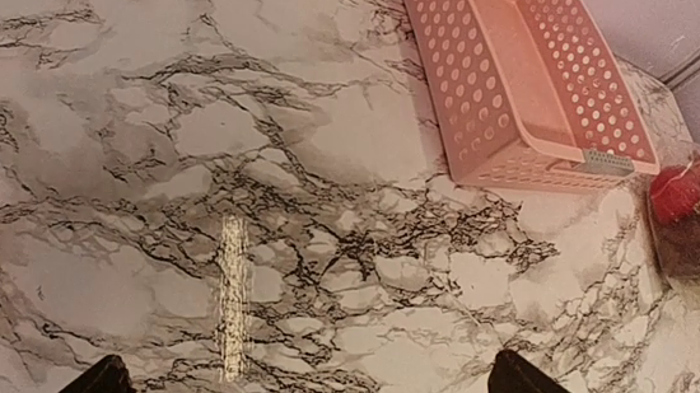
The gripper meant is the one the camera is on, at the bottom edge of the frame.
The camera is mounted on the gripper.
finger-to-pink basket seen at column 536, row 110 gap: 15.5 inches
